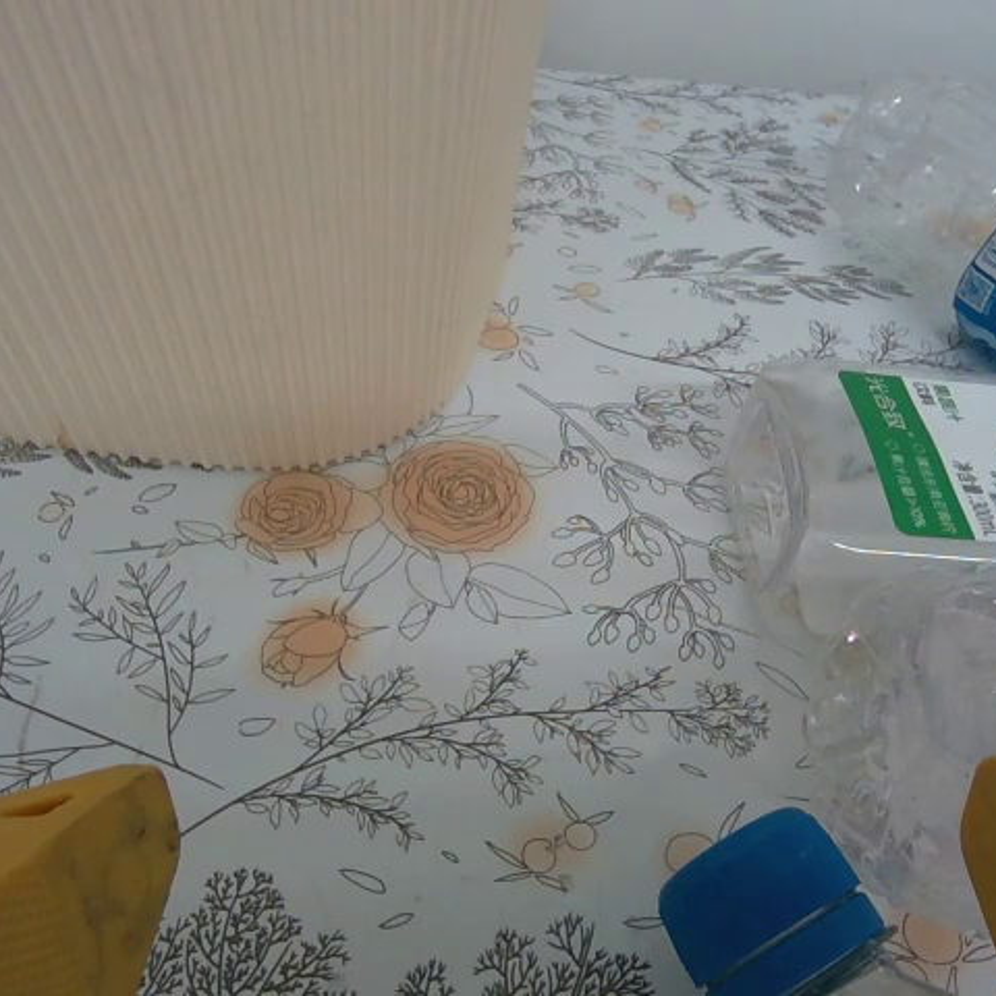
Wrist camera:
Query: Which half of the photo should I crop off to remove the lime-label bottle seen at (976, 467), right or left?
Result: right
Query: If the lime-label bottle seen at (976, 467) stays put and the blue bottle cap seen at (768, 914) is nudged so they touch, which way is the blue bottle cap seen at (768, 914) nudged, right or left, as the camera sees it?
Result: right
